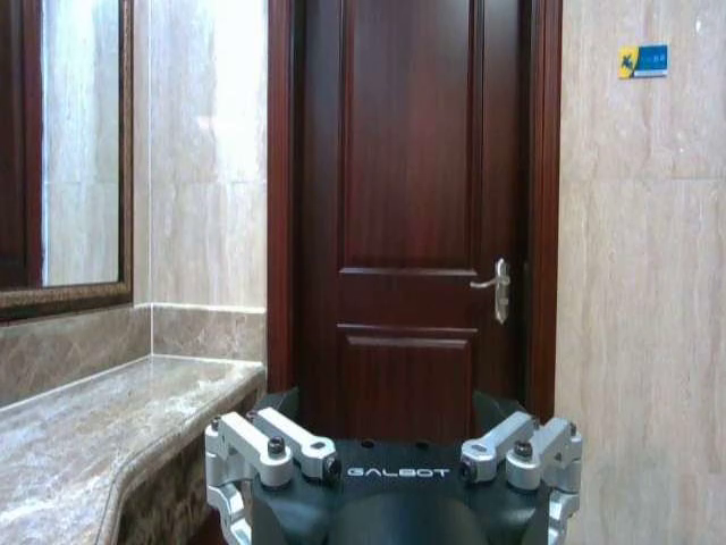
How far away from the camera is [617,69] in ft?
3.365

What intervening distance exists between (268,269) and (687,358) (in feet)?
3.944

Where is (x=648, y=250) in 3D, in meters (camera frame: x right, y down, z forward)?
(0.781, -0.054, 1.021)

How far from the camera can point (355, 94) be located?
1.196m

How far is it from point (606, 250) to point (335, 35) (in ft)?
3.135

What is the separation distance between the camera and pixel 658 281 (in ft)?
3.345

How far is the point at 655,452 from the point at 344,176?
3.559 ft

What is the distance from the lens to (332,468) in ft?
0.413

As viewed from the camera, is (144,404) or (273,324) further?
(273,324)

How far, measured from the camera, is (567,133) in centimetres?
103.8

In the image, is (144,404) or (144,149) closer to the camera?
(144,404)

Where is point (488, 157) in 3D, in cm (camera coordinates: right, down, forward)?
(37.7, -27.9, 115.3)

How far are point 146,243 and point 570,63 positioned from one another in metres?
1.326

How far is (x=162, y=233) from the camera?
116.2 cm

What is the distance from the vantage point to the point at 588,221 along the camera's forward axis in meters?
1.034

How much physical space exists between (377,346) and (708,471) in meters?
0.954

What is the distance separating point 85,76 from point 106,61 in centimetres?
8.3

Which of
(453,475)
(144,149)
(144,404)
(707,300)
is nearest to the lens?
(453,475)

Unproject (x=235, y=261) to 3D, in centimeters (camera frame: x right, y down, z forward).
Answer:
(-40.8, -3.4, 113.9)

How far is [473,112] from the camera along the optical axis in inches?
45.57

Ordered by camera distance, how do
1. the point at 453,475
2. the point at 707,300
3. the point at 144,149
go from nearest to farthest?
the point at 453,475 → the point at 707,300 → the point at 144,149

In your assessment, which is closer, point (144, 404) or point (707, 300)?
point (144, 404)

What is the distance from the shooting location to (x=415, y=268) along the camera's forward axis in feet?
3.859
